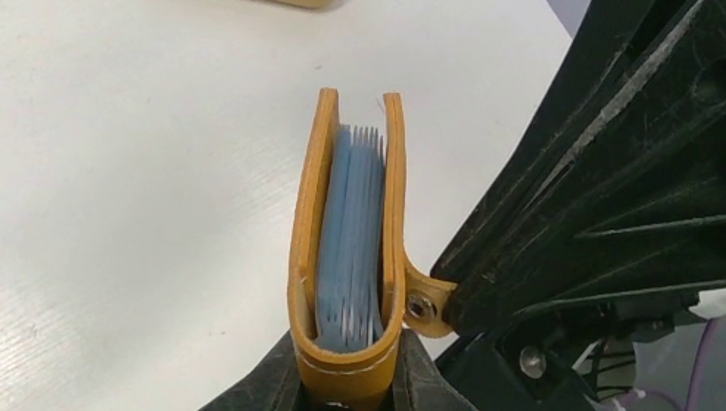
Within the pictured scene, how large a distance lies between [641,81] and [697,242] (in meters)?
0.05

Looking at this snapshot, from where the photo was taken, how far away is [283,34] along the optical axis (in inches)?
23.02

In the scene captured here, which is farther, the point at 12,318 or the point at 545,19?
the point at 545,19

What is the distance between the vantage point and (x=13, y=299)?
1.361 ft

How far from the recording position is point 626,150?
13.7cm

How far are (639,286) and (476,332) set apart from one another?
0.04 m

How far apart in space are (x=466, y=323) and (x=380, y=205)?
52mm

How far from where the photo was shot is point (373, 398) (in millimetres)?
103

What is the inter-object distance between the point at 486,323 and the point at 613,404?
0.52 m

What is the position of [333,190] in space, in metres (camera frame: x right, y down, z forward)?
(-0.006, -0.003, 0.125)

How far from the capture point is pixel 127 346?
1.426 feet

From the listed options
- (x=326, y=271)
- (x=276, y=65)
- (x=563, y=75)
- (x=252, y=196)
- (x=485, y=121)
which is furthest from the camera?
(x=485, y=121)

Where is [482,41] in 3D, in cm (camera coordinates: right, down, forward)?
(12.8, -17.3, 69.9)

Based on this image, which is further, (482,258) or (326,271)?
(482,258)

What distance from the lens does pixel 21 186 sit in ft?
1.45

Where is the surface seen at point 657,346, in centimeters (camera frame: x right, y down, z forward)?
(31.8, 15.2, 66.6)

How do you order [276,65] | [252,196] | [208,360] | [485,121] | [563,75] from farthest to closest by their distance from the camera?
[485,121] → [276,65] → [252,196] → [208,360] → [563,75]

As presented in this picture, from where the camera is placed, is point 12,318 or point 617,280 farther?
point 12,318

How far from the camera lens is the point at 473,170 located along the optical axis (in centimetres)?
63.2

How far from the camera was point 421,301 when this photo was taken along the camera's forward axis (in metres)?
0.16

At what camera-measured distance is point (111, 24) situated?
51.5cm

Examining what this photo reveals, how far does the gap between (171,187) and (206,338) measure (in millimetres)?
117

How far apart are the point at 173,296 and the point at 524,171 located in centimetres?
36.1
